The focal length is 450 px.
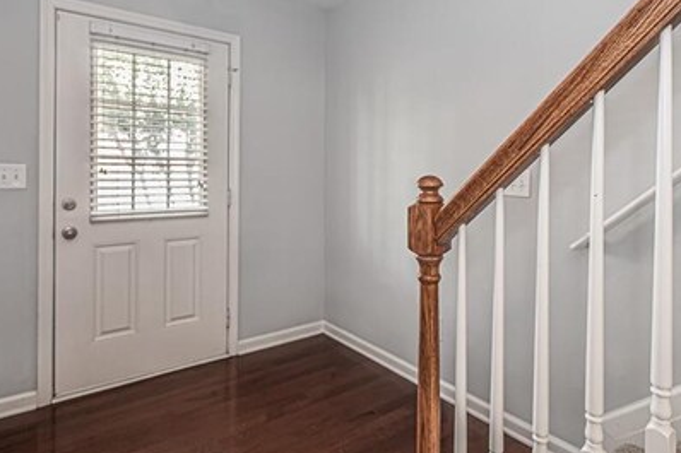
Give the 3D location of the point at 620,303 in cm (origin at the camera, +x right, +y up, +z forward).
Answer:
(107, -29, 168)

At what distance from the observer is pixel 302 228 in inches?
131

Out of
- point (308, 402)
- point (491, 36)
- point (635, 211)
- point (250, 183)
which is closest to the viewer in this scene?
point (635, 211)

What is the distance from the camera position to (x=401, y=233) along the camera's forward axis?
272cm

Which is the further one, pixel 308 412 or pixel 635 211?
pixel 308 412

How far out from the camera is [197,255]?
290cm

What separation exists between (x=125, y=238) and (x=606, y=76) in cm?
257

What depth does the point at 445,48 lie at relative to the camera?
2.30m

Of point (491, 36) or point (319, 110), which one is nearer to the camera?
point (491, 36)

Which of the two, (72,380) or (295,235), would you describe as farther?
(295,235)

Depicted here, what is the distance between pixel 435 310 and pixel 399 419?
1.34 m

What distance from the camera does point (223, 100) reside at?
2.84 metres

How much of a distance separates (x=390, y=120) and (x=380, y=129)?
0.35 feet

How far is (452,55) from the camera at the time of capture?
2.26 meters

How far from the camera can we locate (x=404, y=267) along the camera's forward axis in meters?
2.70

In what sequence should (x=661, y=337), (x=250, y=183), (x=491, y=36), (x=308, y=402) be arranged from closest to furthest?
(x=661, y=337) → (x=491, y=36) → (x=308, y=402) → (x=250, y=183)

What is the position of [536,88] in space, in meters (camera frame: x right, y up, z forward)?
(0.87, 0.62, 1.88)

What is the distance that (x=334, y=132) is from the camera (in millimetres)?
3203

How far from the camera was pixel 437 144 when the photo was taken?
7.90ft

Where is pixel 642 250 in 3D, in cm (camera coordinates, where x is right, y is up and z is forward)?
(111, -8, 159)

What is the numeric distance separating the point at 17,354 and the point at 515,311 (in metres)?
2.44

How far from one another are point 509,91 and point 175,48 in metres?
1.93

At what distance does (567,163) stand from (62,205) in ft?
8.14
